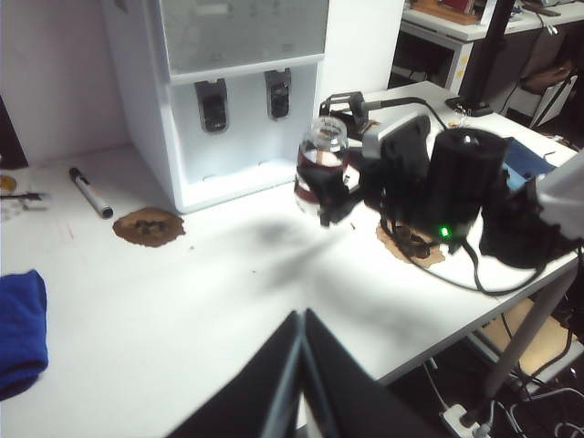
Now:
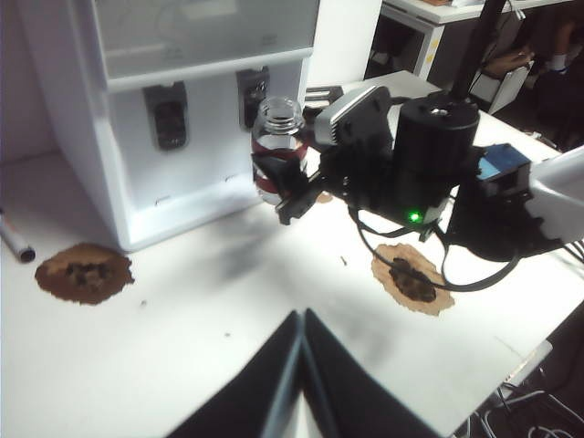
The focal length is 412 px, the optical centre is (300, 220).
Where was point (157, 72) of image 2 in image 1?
[205, 70]
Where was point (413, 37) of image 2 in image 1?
[445, 55]
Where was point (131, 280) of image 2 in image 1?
[183, 233]
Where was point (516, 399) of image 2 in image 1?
[543, 394]
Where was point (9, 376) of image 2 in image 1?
[93, 290]
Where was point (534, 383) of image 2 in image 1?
[563, 382]
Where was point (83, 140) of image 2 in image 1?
[151, 126]
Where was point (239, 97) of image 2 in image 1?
[267, 92]
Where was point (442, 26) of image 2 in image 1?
[470, 43]
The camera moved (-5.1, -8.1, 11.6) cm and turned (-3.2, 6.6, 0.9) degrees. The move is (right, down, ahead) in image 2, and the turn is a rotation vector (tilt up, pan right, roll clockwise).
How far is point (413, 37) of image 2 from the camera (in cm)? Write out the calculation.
Match in image 1: (445, 55)
Lens distortion: small
With the camera's turn undone = (445, 55) rotated by (3.2, -6.6, -0.9) degrees = (394, 32)
Parallax in x = 394 − 413 = -19 px
Pixels from centre = 394 − 300 = 94 px
Depth = (focal length × move right − pixels from centre × move ahead) / parallax = (412 × (-5.1) − 94 × 11.6) / (-19) = (-2101.2 − 1090.4) / (-19) = -3191.6 / (-19) = 168.0 cm
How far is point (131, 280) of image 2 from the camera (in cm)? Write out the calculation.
Match in image 1: (183, 233)
Lens distortion: small
With the camera's turn undone = (183, 233) rotated by (3.2, -6.6, -0.9) degrees = (130, 212)
Parallax in y = 212 − 280 = -68 px
Pixels from centre = 212 − 220 = -8 px
Depth = (focal length × move down − pixels from centre × move ahead) / parallax = (412 × (-8.1) − (-8) × 11.6) / (-68) = (-3337.2 − (-92.8)) / (-68) = -3244.4 / (-68) = 47.7 cm
